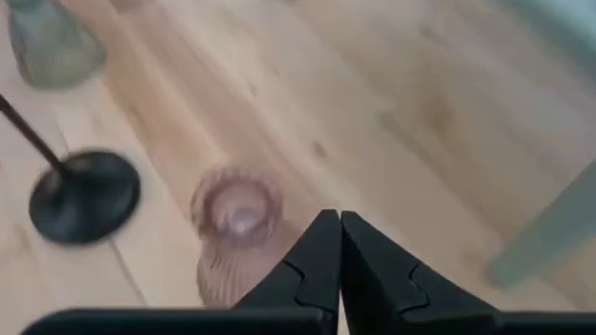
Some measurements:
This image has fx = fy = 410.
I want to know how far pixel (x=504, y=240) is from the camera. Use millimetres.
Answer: Approximately 251 mm.
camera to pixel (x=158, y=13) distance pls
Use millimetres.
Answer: Approximately 370 mm.
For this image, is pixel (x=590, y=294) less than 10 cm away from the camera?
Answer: Nope.
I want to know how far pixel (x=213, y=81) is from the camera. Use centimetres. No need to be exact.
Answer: Approximately 32 cm.
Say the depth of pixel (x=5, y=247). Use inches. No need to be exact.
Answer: Approximately 10 in.
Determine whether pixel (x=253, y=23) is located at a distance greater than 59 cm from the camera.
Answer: Nope.
